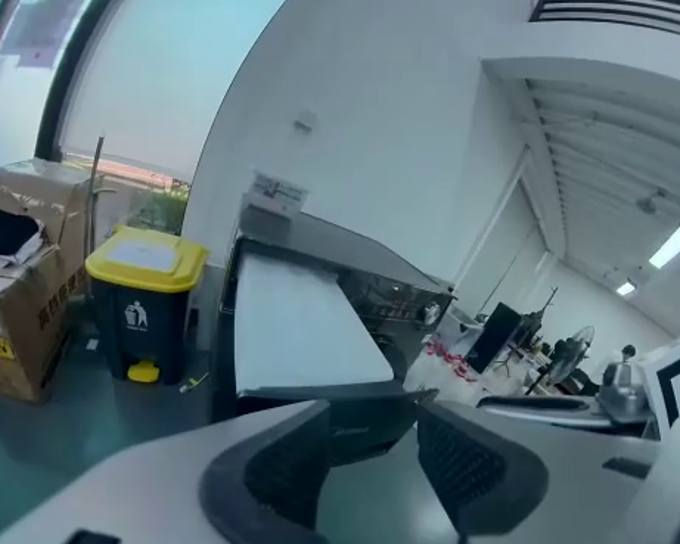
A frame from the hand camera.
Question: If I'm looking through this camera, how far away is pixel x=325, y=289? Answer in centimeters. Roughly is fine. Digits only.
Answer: 37

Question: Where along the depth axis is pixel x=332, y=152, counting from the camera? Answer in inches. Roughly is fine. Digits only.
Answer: 42

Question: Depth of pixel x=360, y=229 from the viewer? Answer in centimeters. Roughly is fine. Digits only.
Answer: 134

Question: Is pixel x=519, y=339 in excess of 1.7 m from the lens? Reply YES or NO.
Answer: YES

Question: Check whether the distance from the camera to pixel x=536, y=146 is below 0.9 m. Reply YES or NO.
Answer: NO

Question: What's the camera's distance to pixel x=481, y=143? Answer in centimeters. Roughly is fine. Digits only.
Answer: 141

